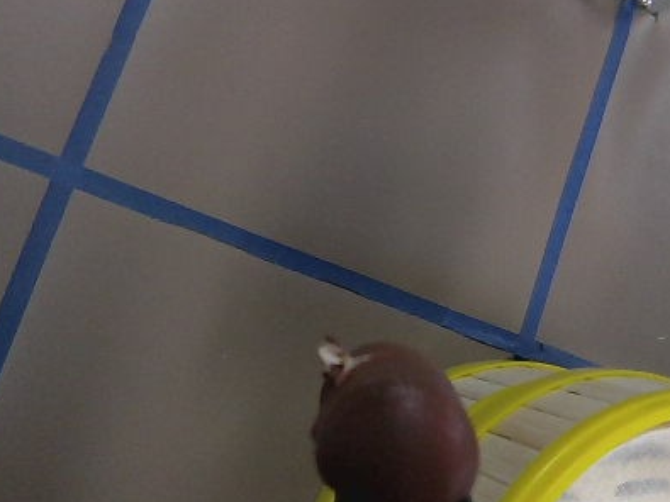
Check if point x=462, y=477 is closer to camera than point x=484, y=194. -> yes
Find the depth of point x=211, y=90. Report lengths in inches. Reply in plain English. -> Point x=211, y=90 sits about 14.0 in away.
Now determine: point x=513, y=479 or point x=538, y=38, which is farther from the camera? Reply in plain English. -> Point x=538, y=38 lies farther out.
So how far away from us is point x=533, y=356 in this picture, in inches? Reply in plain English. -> Its depth is about 16.4 in.
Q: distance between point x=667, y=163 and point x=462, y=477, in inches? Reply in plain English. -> I get 14.8 in.
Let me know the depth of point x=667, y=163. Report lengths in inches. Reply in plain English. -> The camera is 17.9 in from point x=667, y=163.
